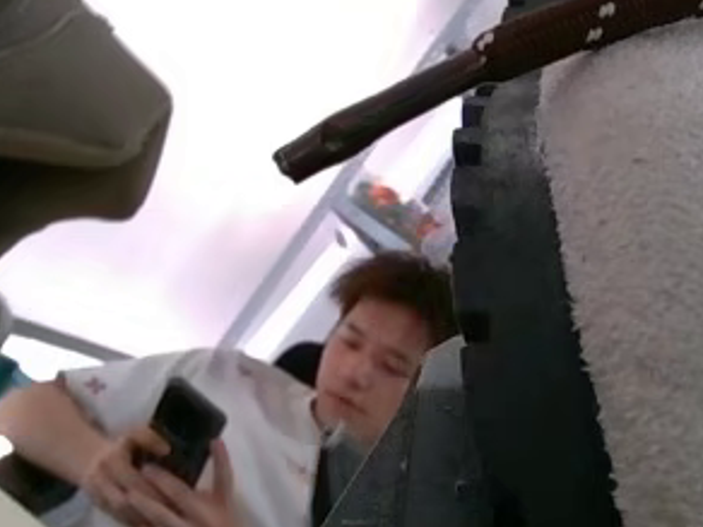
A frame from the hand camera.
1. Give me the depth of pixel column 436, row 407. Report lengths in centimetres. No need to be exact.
7 cm.
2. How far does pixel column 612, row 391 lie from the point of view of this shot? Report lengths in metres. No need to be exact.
0.06 m.
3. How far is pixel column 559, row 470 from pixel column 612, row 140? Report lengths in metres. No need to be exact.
0.02 m.
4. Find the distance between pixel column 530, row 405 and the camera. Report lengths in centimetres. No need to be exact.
6 cm.
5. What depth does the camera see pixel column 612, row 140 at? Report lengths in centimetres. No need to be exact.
6 cm.
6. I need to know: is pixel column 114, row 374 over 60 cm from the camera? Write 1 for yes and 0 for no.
1
